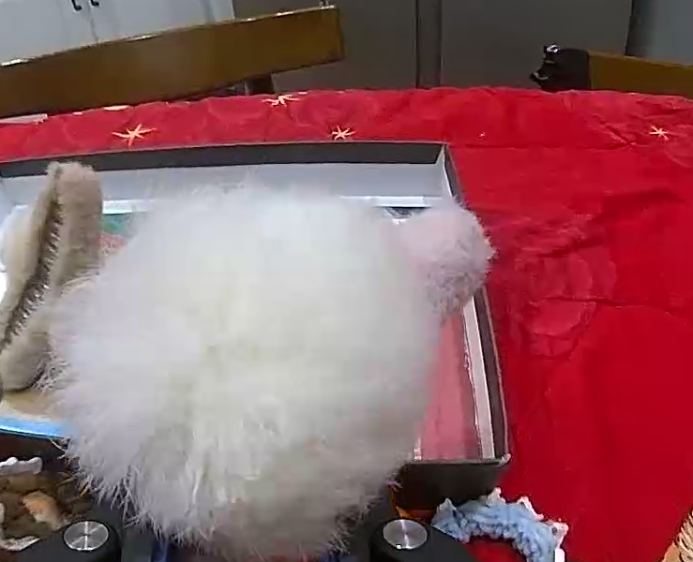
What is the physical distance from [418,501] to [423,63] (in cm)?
114.7

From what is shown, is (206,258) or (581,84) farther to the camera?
(581,84)

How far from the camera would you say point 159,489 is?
6.6 cm

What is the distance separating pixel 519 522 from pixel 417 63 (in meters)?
1.15

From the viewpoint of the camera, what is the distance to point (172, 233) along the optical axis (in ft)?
0.23

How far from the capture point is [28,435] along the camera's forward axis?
19.2 cm

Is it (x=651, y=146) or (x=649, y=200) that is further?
(x=651, y=146)

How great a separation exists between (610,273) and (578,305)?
0.04m

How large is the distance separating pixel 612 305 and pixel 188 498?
0.929ft

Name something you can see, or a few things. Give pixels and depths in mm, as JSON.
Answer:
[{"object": "fluffy pink-and-white hair clip", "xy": [246, 373], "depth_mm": 62}]

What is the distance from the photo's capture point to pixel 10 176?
1.154 ft

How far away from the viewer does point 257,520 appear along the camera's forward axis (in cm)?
6.5

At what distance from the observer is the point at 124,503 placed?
0.08 m

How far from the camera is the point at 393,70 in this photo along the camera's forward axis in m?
1.21

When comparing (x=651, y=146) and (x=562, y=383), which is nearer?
(x=562, y=383)

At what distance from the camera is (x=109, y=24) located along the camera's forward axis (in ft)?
4.76

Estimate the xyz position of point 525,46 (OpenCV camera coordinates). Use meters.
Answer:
(0.411, -0.507, 1.160)

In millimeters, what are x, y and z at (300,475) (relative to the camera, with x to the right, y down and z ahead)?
(-5, 22, 63)
